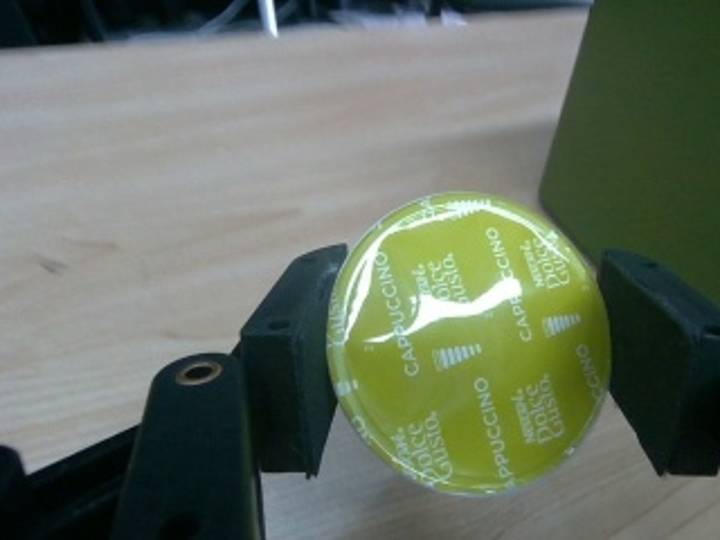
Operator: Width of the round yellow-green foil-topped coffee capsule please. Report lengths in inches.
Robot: 2.0
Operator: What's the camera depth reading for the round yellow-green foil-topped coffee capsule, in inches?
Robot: 3.5
